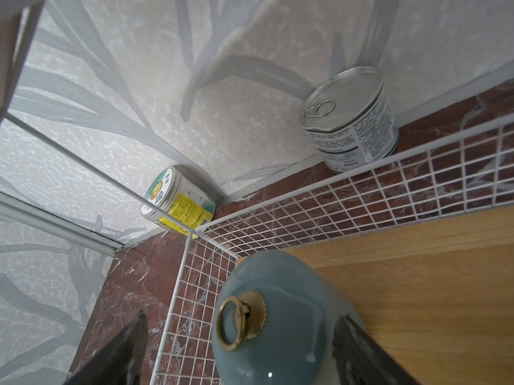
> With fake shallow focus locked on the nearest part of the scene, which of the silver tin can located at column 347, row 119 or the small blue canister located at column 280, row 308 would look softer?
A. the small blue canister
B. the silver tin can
B.
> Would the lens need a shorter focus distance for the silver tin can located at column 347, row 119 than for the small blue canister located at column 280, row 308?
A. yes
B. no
B.
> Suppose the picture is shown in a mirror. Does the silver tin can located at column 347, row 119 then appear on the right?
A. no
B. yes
A.
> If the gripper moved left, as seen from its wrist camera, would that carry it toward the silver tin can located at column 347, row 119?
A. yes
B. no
B.
